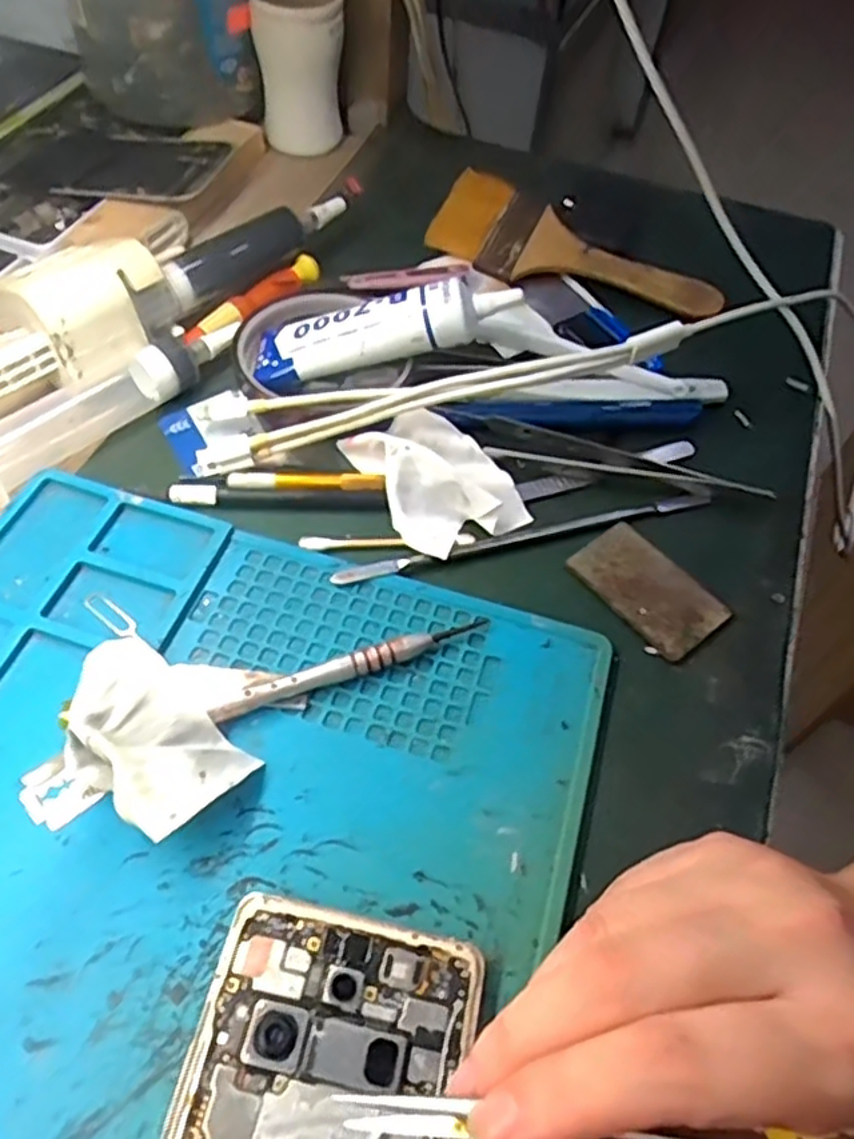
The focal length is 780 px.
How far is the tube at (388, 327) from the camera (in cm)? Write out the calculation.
Edges: (255, 366), (522, 293)
Physical size across the line of sight ~ 12.7 cm
Size in pixels = sqrt((522 - 255)**2 + (366 - 293)**2) = 277 px
Distance from the camera = focal length * physical size / size in pixels = 780 * 12.7 / 277 = 35.8 cm
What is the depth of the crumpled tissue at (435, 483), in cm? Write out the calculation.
Edges: (405, 412), (492, 535)
Physical size across the line of sight ~ 6.5 cm
Size in pixels = sqrt((492 - 405)**2 + (535 - 412)**2) = 151 px
Distance from the camera = focal length * physical size / size in pixels = 780 * 6.5 / 151 = 33.6 cm
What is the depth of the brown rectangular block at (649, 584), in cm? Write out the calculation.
Edges: (596, 537), (705, 641)
Physical size across the line of sight ~ 6.1 cm
Size in pixels = sqrt((705 - 596)**2 + (641 - 537)**2) = 151 px
Distance from the camera = focal length * physical size / size in pixels = 780 * 6.1 / 151 = 31.5 cm
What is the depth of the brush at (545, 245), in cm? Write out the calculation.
Edges: (448, 194), (715, 315)
Physical size across the line of sight ~ 16.5 cm
Size in pixels = sqrt((715 - 448)**2 + (315 - 194)**2) = 293 px
Distance from the camera = focal length * physical size / size in pixels = 780 * 16.5 / 293 = 43.9 cm
